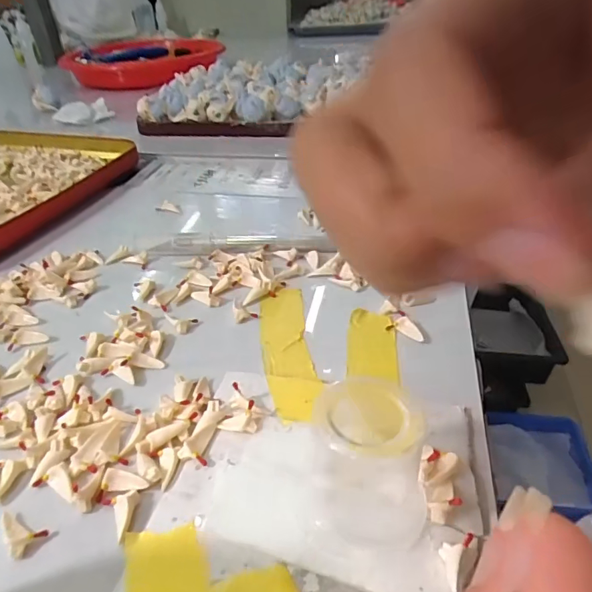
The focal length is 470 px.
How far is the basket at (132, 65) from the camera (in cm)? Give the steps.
Edge pixels: (58, 60), (223, 52)
Actual size ≈ 22.8 cm
Size in pixels = √((223 − 58)² + (60 − 52)²) = 165 px
Depth = focal length × actual size ÷ size in pixels = 470 × 22.8 ÷ 165 = 64.9 cm
